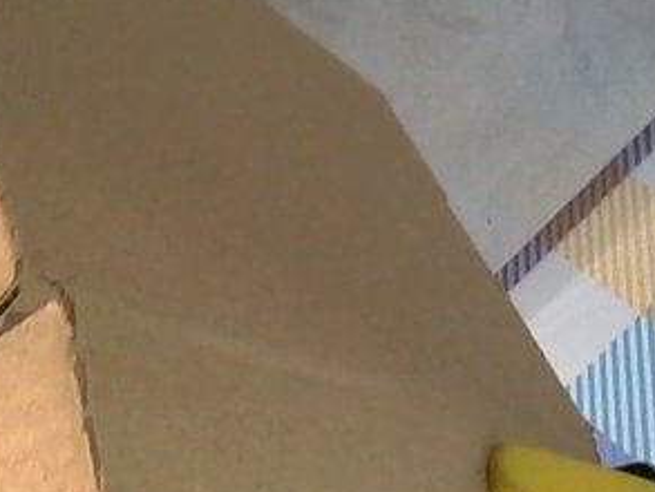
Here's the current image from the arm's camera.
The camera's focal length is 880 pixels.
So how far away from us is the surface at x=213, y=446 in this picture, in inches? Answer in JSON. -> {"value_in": 4.2}
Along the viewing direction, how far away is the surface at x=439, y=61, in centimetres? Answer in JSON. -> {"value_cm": 45.8}
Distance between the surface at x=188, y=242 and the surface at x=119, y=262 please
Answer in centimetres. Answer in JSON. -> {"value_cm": 1.8}
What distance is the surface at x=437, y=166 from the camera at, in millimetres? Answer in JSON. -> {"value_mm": 518}
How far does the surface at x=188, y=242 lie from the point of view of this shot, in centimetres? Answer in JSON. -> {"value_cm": 13.0}
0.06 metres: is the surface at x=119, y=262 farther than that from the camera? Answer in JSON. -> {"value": true}
